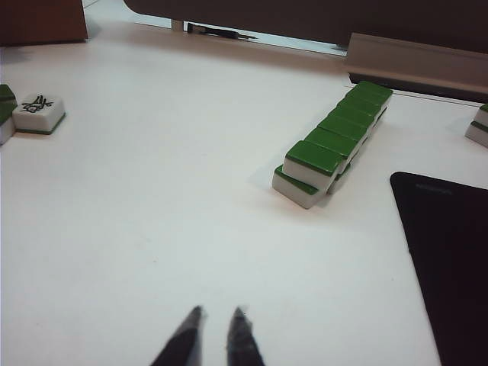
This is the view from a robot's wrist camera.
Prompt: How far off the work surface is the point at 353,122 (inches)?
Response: around 1.7 in

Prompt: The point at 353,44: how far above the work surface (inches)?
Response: around 1.5 in

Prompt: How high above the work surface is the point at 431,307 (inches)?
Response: around 0.0 in

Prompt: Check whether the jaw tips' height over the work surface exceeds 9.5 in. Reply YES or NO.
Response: NO

